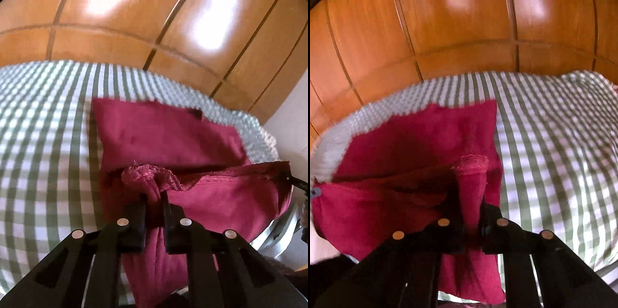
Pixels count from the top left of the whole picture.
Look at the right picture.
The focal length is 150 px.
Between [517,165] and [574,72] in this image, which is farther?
[574,72]

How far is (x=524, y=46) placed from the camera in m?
0.40

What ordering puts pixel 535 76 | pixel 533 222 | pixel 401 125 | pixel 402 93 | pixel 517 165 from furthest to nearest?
pixel 402 93, pixel 535 76, pixel 401 125, pixel 517 165, pixel 533 222

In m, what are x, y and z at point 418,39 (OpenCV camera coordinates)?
(-0.180, -0.442, 0.406)

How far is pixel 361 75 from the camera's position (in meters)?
0.51

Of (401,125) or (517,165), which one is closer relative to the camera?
(517,165)

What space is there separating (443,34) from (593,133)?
1.867ft

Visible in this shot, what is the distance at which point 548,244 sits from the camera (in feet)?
0.17

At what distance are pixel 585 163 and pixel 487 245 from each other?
0.792 feet

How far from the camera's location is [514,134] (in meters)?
0.26

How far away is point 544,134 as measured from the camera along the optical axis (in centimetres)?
25.2

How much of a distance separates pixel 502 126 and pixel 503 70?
1.178ft

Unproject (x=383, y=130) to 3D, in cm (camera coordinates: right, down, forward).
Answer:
(-22.7, -6.5, 35.9)

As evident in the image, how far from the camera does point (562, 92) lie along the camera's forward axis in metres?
0.35

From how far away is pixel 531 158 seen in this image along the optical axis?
0.727 ft

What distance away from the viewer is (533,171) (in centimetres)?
20.6
